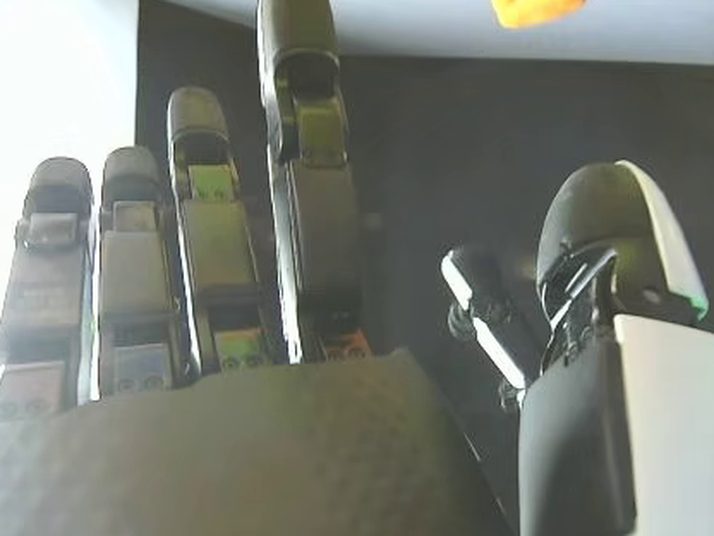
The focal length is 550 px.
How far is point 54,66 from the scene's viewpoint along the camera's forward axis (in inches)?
14.91

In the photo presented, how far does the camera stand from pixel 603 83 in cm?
66.0

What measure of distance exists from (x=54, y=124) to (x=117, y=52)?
71 millimetres

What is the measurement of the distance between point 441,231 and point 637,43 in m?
0.298

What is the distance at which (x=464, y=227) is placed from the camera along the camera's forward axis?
0.695 metres

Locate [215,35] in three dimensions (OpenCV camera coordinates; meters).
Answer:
(-0.121, -0.199, 0.478)

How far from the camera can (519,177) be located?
0.681m

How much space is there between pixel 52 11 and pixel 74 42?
0.87 inches

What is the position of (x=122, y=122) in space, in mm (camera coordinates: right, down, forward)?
(-177, -109, 418)

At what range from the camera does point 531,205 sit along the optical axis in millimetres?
691

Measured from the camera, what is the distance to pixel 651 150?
0.697m

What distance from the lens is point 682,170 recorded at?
0.712 metres

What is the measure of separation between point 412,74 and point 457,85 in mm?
53

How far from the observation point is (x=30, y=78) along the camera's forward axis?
1.215ft

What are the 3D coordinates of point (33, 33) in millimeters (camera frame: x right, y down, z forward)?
(-215, -156, 366)

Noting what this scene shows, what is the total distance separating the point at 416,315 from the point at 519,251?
15.5cm

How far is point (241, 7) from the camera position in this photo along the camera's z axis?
0.432m
